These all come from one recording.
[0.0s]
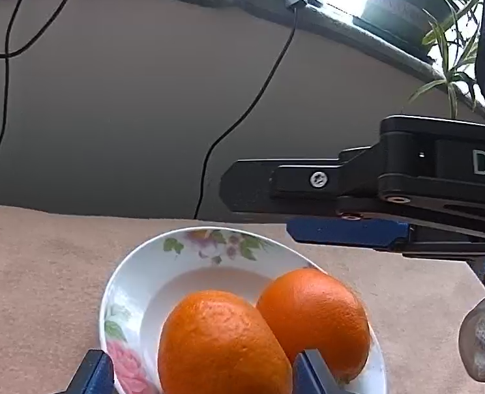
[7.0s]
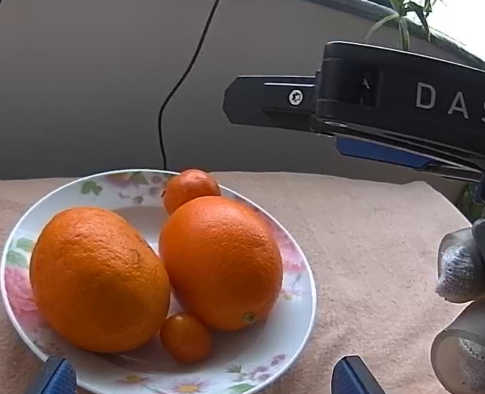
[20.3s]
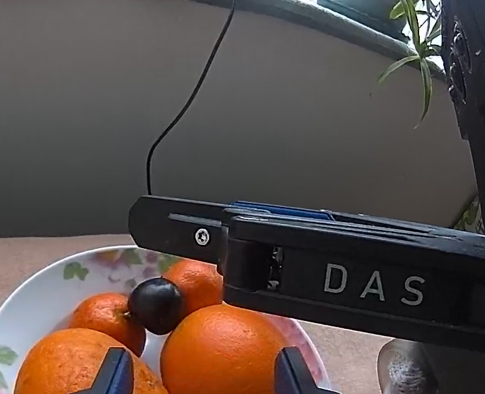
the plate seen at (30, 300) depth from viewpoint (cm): 18.0
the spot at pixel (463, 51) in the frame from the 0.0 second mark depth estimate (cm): 39.7
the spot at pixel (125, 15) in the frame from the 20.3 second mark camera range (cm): 32.1
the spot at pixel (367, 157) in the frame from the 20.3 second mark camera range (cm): 55.7
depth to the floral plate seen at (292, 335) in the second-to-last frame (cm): 20.1
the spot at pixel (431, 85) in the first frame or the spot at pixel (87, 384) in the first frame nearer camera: spot at pixel (87, 384) in the first frame
